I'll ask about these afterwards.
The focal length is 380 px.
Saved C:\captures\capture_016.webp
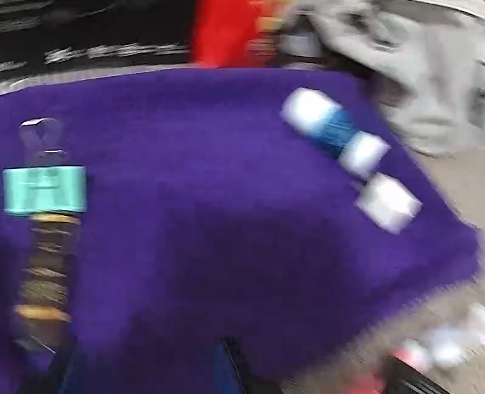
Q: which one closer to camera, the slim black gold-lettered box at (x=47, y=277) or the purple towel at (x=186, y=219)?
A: The slim black gold-lettered box, it seems.
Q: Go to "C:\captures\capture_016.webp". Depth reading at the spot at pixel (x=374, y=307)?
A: 218mm or so.
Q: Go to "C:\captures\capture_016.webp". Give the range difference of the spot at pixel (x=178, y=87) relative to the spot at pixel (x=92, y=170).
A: It's 47mm farther away.
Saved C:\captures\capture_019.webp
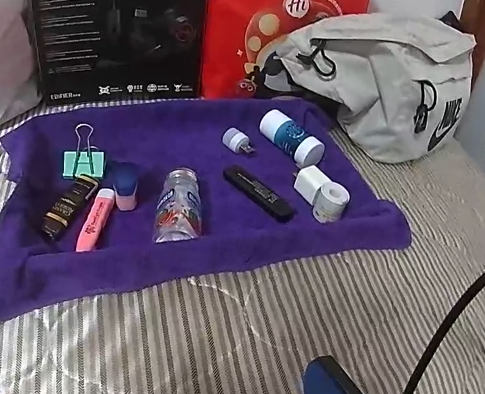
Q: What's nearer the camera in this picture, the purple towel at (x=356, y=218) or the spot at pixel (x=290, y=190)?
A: That would be the purple towel at (x=356, y=218).
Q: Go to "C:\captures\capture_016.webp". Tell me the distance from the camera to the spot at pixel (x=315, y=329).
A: Looks like 197mm.
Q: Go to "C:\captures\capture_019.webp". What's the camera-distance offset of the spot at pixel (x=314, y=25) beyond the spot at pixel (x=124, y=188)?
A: 107mm farther.
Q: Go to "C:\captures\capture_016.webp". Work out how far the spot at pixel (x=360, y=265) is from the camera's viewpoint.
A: The depth is 237mm.
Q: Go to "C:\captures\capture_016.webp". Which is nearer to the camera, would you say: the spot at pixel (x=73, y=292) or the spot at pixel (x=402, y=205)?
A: Should be the spot at pixel (x=73, y=292).
